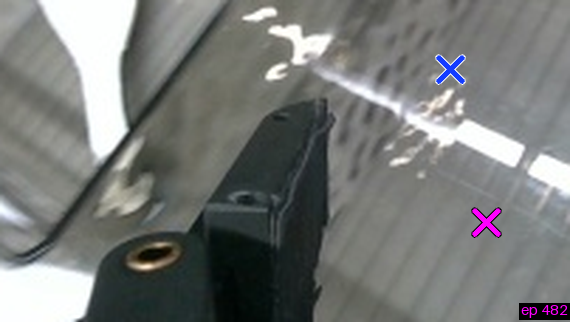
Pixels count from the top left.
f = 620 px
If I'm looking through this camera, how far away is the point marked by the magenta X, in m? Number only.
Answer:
0.201
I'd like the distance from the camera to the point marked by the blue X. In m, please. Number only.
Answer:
0.221
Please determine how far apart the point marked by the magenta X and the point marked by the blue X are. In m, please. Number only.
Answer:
0.059
